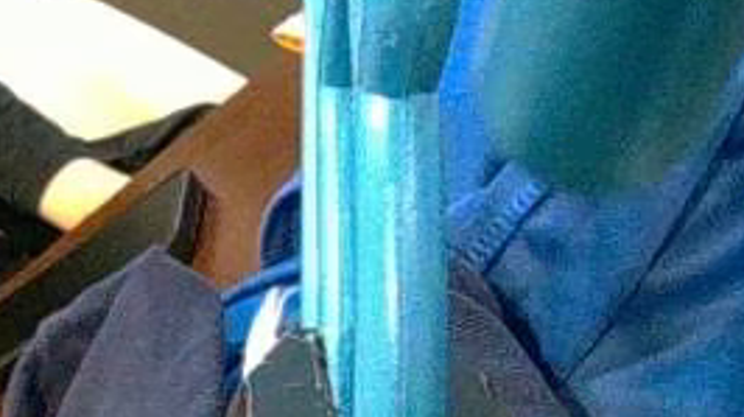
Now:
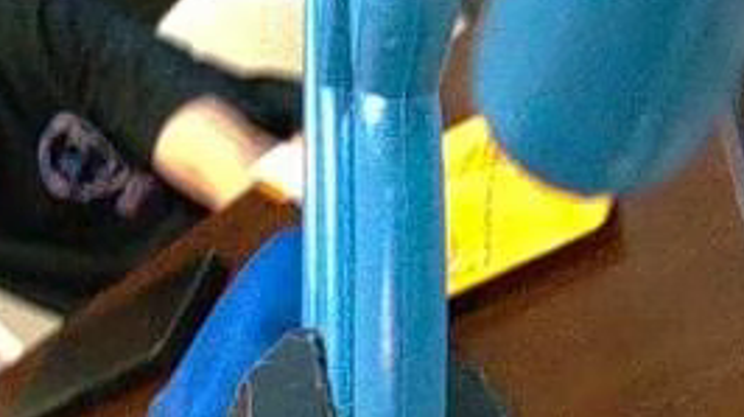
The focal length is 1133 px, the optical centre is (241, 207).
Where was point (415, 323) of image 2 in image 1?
moved
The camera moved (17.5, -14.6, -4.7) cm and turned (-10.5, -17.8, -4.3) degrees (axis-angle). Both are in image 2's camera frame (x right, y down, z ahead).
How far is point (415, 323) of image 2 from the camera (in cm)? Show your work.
Match in image 1: it moved, so can't triangulate
Depth by eye ≈ 7.2 cm
